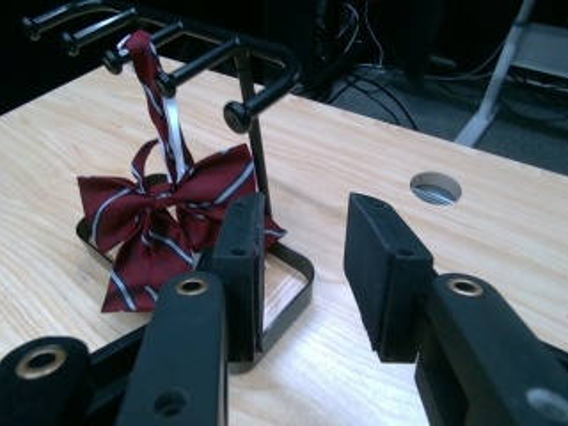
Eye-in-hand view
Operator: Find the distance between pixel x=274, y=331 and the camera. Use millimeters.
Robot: The depth of pixel x=274, y=331 is 264 mm.
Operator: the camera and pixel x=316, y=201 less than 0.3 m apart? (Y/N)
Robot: N
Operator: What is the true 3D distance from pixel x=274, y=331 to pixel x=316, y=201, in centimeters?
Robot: Measured point to point, pixel x=274, y=331 and pixel x=316, y=201 are 15 cm apart.
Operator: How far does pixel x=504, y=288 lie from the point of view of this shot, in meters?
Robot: In this image, the depth of pixel x=504, y=288 is roughly 0.31 m.
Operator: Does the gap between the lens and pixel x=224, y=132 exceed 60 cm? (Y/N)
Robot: N
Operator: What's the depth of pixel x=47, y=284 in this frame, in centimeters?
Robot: Relative to the camera, pixel x=47, y=284 sits at a depth of 32 cm.
